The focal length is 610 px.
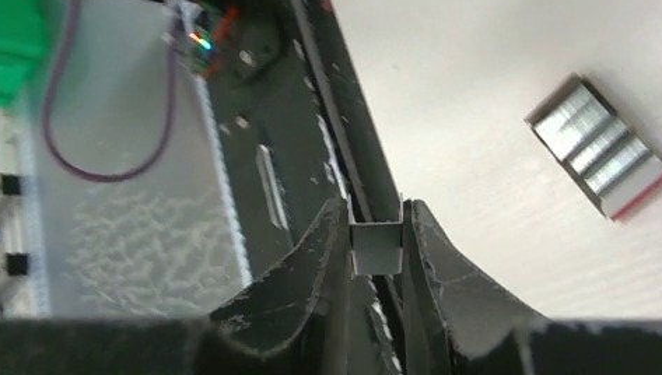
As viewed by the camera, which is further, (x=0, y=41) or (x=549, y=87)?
(x=0, y=41)

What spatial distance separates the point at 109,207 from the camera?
66.0 centimetres

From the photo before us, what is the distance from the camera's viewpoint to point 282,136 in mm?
484

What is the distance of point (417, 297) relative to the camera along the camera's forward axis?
0.092 meters

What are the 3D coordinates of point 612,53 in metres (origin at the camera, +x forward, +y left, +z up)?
(0.311, -0.153, 0.072)

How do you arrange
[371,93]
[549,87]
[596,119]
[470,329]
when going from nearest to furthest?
1. [470,329]
2. [596,119]
3. [549,87]
4. [371,93]

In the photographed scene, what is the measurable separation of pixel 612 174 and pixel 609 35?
77 mm

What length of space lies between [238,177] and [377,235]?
0.384 m

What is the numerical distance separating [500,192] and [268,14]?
0.819 ft

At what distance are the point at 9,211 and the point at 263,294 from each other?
2.790 ft

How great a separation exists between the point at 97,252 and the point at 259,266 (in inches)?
10.37

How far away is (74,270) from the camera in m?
0.699

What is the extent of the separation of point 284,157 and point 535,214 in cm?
21.1

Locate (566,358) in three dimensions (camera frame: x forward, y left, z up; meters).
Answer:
(0.033, -0.013, -0.009)

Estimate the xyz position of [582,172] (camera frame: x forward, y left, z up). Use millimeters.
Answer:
(314, -135, 8)

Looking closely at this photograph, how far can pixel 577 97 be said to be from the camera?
0.317m

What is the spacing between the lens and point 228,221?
521mm

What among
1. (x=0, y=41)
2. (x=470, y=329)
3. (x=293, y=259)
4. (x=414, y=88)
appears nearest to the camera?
(x=470, y=329)

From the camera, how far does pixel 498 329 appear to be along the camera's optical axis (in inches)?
2.84

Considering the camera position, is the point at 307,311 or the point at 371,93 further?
the point at 371,93

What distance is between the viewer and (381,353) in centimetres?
40.8

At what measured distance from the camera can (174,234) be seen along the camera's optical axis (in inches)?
22.58

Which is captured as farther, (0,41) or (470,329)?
(0,41)
